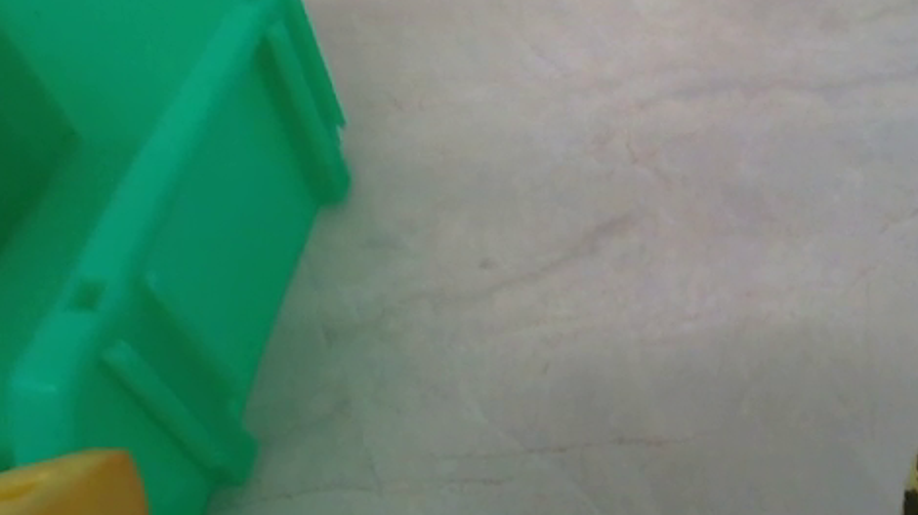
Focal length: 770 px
To get my fingers lined up with the green bin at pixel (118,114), which way and how far do I move sideways?
left: 5.4 inches
How far in front of the tool tip does the green bin sit along the approach axis, ignoring sideways offset?
7.0 inches
